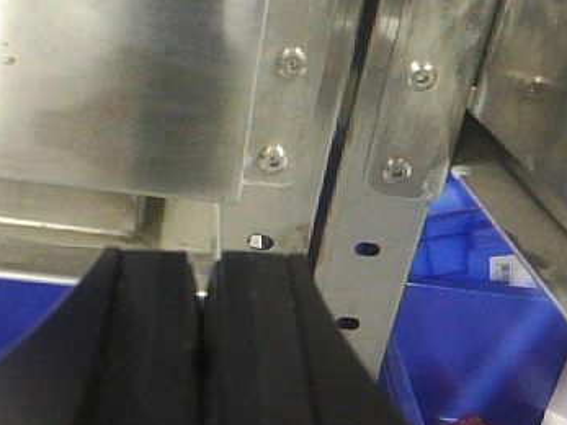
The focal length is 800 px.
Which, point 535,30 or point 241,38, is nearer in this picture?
point 241,38

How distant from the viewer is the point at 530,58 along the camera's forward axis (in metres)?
0.322

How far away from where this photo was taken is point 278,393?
0.275 feet

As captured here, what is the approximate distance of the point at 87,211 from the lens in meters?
0.261

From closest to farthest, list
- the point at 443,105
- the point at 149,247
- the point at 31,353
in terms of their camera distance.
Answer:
the point at 31,353 < the point at 149,247 < the point at 443,105

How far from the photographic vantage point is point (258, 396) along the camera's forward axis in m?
0.083

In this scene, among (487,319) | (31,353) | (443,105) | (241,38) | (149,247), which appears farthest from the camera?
(487,319)

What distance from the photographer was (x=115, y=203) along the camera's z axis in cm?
26.1

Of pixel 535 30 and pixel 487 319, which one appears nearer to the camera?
pixel 535 30

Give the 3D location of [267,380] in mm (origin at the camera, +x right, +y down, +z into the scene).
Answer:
(-2, 17, 86)

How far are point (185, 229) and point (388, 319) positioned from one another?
0.199 metres

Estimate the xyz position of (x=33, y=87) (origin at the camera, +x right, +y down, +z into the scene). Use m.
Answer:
(-0.069, -0.034, 0.216)

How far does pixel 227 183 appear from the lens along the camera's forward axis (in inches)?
9.40

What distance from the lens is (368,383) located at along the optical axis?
88 millimetres

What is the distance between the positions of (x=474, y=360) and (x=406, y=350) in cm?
14.3

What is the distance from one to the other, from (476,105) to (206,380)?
0.302 meters

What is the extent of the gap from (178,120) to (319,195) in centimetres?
18.5

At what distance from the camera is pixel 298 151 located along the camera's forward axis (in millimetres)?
369

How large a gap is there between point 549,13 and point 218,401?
0.867ft

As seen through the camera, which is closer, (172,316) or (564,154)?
(172,316)

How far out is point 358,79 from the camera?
37.4cm

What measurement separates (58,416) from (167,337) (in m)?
0.023

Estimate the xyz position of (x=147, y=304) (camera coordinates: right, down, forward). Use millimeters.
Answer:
(-17, 11, 100)
